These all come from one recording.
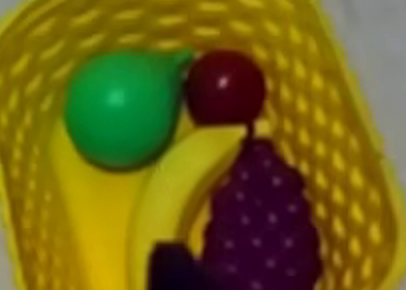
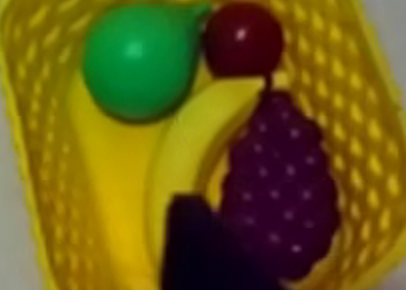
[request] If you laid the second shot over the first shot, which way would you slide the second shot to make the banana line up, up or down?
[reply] down
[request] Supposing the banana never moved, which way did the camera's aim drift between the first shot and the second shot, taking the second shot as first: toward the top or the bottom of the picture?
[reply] the top
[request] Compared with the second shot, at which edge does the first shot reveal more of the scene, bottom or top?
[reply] top
